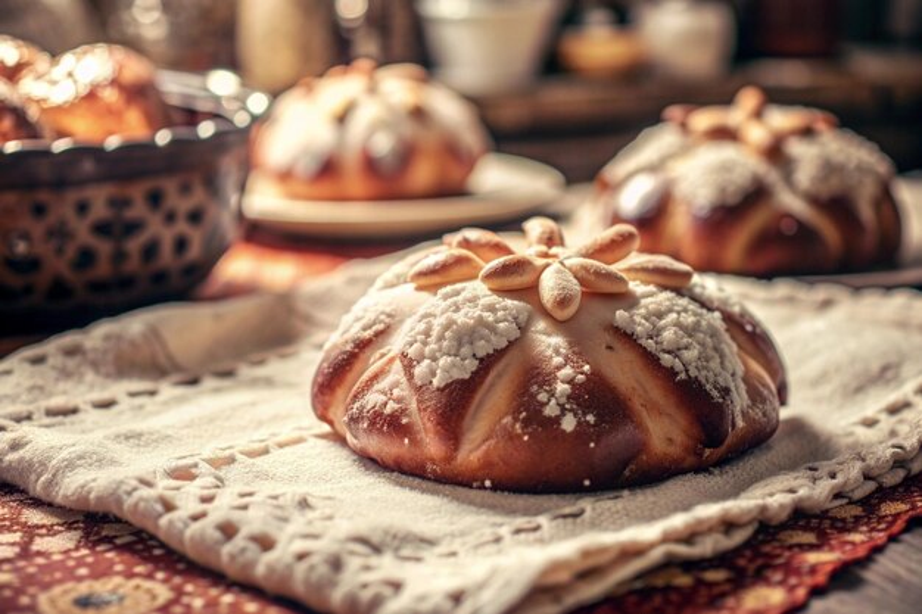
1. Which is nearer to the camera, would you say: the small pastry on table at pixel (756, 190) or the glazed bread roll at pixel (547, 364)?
glazed bread roll
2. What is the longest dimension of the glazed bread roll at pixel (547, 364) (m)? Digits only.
0.142
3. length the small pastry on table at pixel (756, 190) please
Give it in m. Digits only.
0.125
